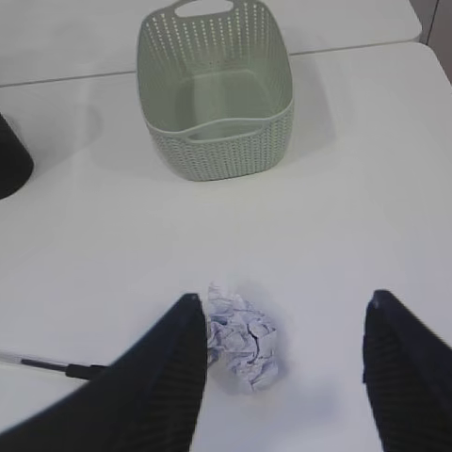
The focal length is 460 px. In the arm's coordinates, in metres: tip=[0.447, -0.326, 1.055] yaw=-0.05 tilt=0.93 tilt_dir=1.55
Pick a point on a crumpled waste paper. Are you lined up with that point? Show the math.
Crumpled waste paper: pixel (242, 337)
Where the gripper would land if lowered vertically: (288, 414)
Error right in the picture ≈ -0.035 m
Error up in the picture ≈ 0.052 m
Picture right, in the arm's axes = (cos(yaw), sin(yaw)) = (cos(-0.05), sin(-0.05)) = (0.999, -0.050)
Picture up, in the arm's axes = (-sin(yaw), cos(yaw)) = (0.050, 0.999)
Move = error right × picture right + error up × picture up = -0.035 × (0.999, -0.050) + 0.052 × (0.050, 0.999) = (-0.032, 0.054) m
Target = tip + move = (0.447, -0.326) + (-0.032, 0.054) = (0.415, -0.272) m
Length of the move = √((-0.032)² + 0.054²) = 0.063 m
Lined up (within 0.02 m)? 0.063 ≥ 0.02, so no
